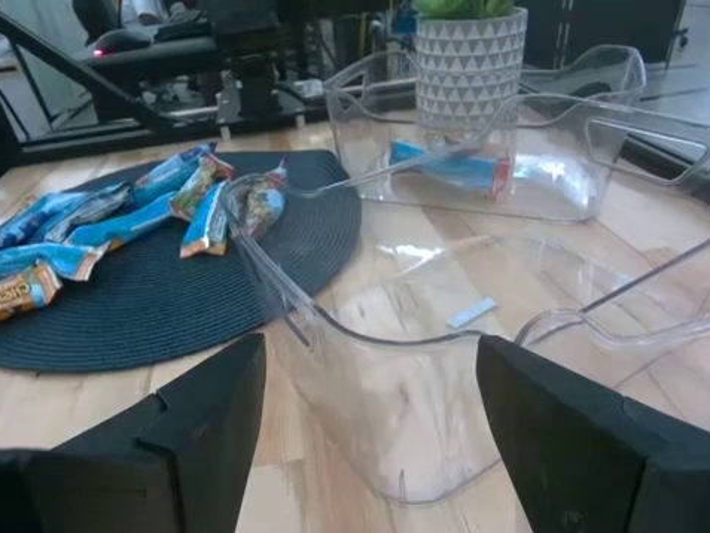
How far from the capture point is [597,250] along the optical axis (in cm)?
37.5

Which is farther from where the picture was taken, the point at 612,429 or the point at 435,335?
the point at 435,335

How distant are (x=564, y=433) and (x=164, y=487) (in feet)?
0.19

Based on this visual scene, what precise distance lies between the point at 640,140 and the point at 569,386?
20.59 inches

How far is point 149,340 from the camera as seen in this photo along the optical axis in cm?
31.8

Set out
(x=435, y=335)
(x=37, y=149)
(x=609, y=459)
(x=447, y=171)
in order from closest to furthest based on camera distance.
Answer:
(x=609, y=459) < (x=435, y=335) < (x=447, y=171) < (x=37, y=149)

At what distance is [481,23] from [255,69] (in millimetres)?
299

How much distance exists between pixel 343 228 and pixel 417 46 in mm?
326

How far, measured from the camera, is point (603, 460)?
0.07m

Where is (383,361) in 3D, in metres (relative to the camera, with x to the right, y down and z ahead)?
(0.016, 0.056, 0.287)

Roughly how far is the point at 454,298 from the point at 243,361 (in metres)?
0.27

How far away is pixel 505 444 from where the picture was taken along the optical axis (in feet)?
0.31

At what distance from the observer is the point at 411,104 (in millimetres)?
709

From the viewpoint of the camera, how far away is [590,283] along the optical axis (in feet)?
1.12

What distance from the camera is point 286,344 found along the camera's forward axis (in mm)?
307

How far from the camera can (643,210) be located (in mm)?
418

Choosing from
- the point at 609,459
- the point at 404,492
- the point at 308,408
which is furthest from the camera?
the point at 308,408

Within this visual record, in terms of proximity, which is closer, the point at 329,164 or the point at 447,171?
the point at 447,171

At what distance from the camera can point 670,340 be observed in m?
0.29

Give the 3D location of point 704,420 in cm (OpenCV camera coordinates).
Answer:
(17.2, 7.6, 24.6)

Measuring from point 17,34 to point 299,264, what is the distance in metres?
0.50

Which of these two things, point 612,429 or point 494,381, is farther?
point 494,381

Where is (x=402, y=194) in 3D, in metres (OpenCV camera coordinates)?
(0.045, -0.069, 0.464)
